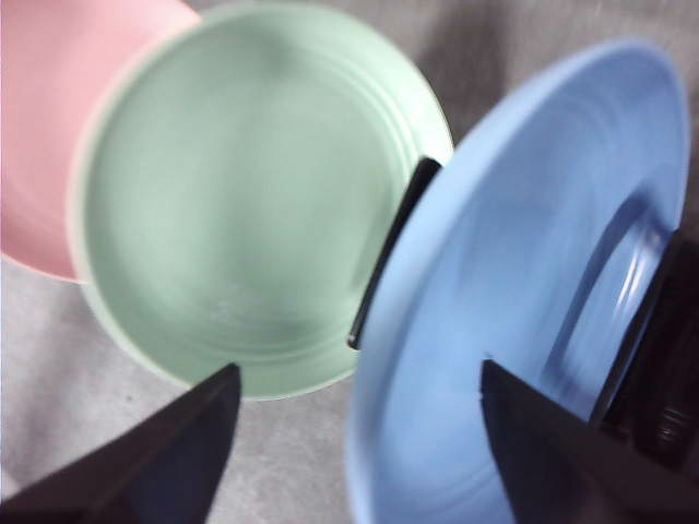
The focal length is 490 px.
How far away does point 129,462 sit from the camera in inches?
3.10

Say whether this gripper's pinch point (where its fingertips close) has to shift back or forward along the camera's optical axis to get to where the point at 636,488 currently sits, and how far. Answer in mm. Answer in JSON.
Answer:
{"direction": "back", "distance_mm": 53}

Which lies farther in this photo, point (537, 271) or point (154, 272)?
point (154, 272)

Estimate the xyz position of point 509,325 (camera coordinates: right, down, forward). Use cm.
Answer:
(5.7, 2.5, 18.7)

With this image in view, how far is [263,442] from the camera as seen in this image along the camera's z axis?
0.360 meters

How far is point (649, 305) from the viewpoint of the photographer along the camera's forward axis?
0.770 feet

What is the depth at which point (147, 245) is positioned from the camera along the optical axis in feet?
0.788

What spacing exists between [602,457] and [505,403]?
26 mm

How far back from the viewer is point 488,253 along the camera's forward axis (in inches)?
6.28

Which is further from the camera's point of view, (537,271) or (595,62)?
(537,271)

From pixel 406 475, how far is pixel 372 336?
0.064m

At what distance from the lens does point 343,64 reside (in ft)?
0.846

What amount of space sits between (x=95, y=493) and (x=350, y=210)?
0.234 meters

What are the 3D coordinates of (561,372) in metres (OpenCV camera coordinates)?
(0.098, 0.054, 0.237)

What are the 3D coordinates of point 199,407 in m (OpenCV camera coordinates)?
(-0.031, 0.029, 0.097)

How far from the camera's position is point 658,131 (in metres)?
0.188

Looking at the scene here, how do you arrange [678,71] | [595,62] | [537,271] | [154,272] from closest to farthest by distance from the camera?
[595,62] → [537,271] → [154,272] → [678,71]

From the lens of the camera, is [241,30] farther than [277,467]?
No

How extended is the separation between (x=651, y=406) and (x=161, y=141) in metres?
0.266

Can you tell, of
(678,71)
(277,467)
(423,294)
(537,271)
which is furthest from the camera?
(277,467)

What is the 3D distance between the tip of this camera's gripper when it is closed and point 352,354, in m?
0.171

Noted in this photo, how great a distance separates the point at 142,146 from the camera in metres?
0.223

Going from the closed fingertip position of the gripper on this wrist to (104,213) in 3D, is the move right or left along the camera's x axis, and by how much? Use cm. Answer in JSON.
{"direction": "left", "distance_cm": 11.3}

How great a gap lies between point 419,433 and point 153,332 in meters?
0.148

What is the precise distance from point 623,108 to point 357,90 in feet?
0.466

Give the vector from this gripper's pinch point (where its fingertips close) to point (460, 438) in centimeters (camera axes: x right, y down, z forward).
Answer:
(3.5, 3.2, 4.9)

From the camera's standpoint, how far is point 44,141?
1.115 ft
